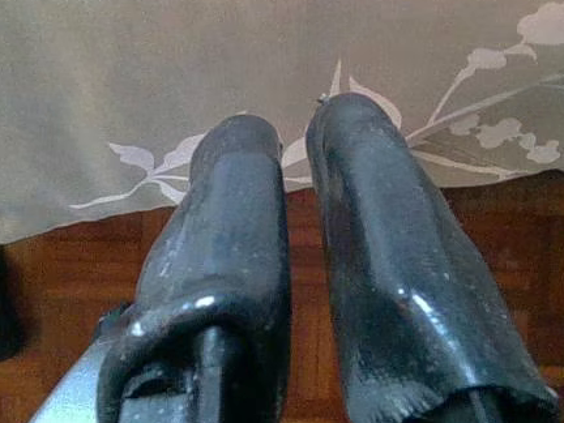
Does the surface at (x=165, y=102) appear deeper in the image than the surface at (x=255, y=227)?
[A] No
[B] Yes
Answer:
B
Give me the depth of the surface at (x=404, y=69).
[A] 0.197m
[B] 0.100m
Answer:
A
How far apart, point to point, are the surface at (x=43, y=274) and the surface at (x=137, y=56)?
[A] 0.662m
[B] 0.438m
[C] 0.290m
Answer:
A
